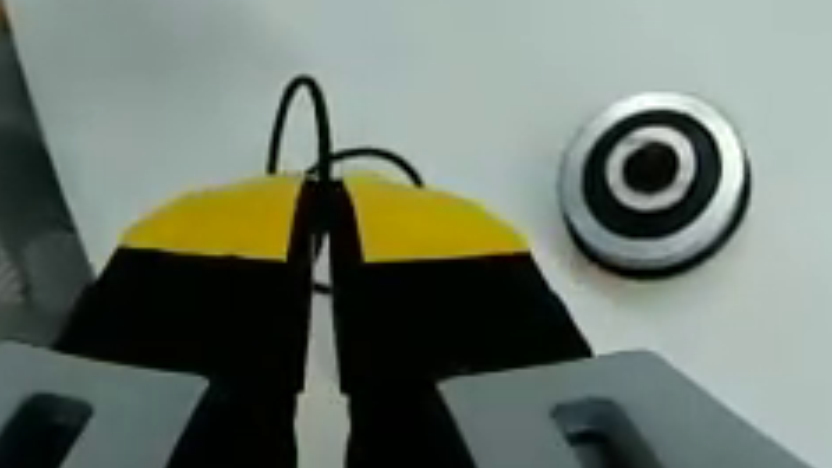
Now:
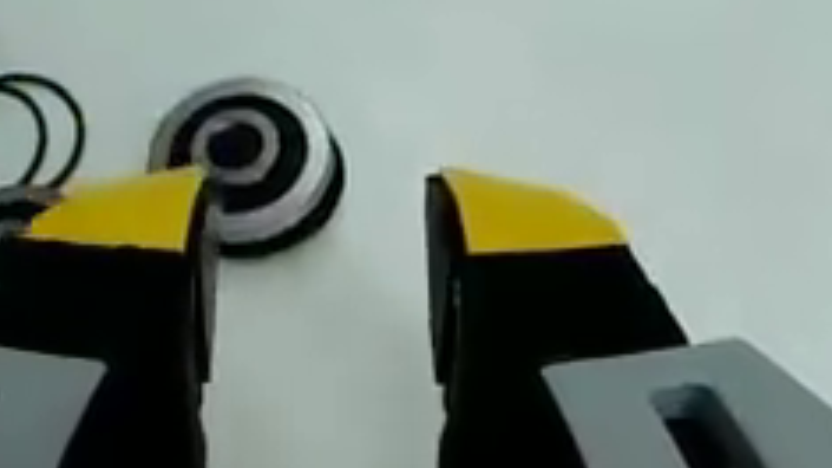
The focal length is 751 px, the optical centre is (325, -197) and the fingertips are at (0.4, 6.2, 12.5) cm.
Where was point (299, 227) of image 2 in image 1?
[713, 244]
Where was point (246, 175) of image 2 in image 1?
[662, 198]
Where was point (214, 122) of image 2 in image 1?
[625, 144]
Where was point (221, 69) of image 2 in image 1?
[609, 86]
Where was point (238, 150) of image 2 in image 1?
[654, 173]
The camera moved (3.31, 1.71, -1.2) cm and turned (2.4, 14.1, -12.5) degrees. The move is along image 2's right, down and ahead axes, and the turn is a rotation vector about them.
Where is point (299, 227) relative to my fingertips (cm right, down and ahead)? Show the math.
Same point in image 1: (713, 244)
Lens distortion: too large to triangulate
Depth by eye ≈ 14.5 cm
Right of the camera ≈ -0.6 cm
Down from the camera ≈ 9.2 cm
From the fingertips = (right, down, depth) − fingertips = (-0.6, 9.2, 14.5) − (0.4, 6.2, 12.5) = (-1.0, 3.0, 2.0) cm
Would the fingertips close on that exact spot? no
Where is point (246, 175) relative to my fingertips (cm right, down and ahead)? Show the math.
Same point in image 1: (662, 198)
Lens distortion: too large to triangulate
Depth by eye ≈ 14.7 cm
Right of the camera ≈ -1.7 cm
Down from the camera ≈ 8.0 cm
From the fingertips = (right, down, depth) − fingertips = (-1.7, 8.0, 14.7) − (0.4, 6.2, 12.5) = (-2.1, 1.8, 2.2) cm
Would the fingertips close on that exact spot? no
